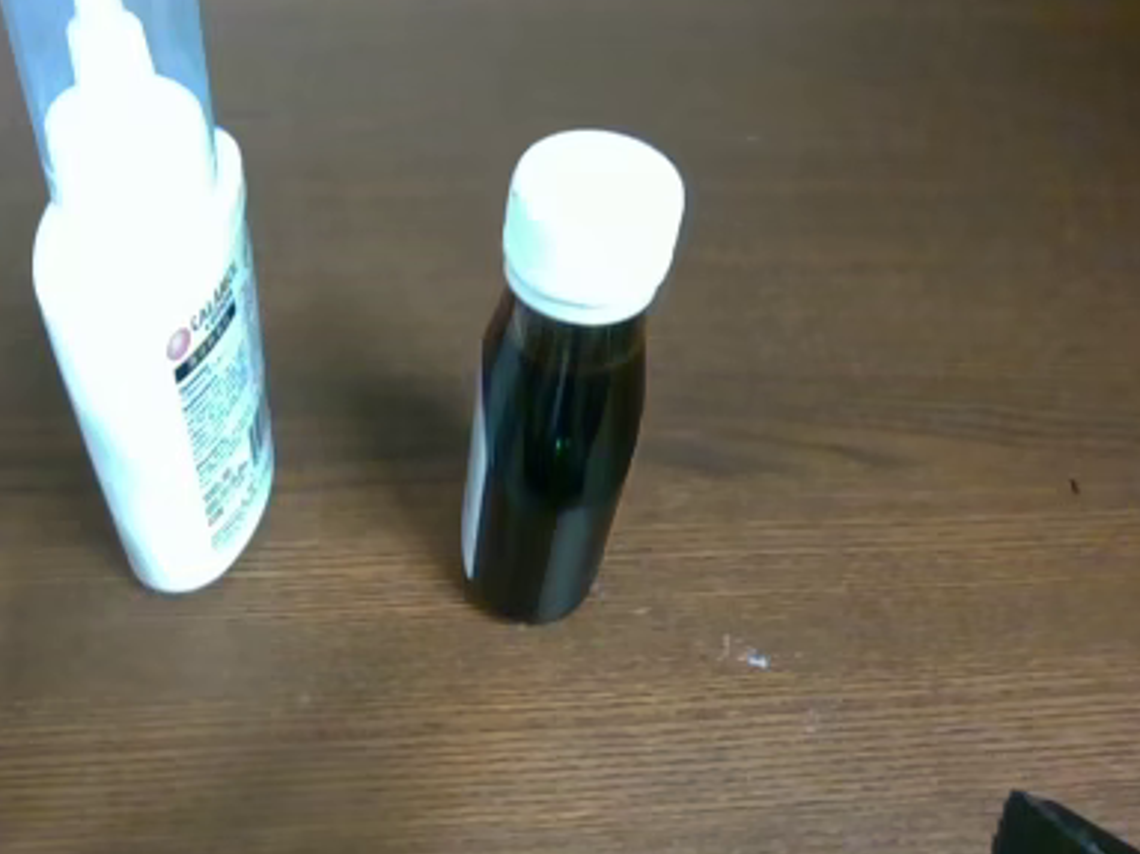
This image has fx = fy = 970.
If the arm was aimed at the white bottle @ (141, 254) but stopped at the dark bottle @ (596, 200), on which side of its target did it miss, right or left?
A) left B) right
B)
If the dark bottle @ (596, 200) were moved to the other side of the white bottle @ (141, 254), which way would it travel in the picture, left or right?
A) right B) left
B)
